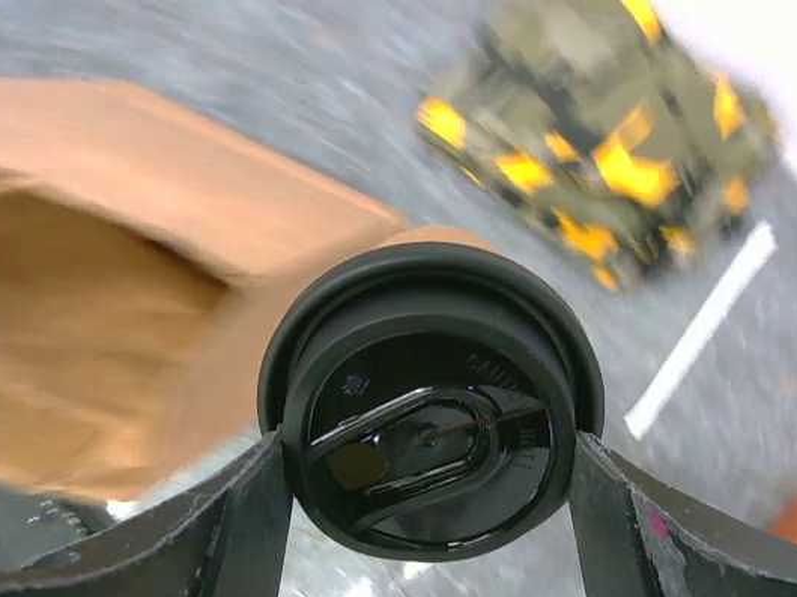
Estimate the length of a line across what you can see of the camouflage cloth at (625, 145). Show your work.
Actual size: about 29.7 cm
Endpoints: (484, 26), (724, 229)
Size in the image = sqrt((724 - 484)^2 + (229 - 26)^2) = 314 px
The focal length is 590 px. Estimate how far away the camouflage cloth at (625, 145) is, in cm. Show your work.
Distance = focal length * actual size / size in the image = 590 * 29.7 / 314 = 55.8 cm
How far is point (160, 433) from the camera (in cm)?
28.4
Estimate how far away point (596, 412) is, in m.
0.143
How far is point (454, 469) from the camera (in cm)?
13.9
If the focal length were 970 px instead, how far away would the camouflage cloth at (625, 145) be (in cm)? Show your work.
Distance = focal length * actual size / size in the image = 970 * 29.7 / 314 = 91.7 cm
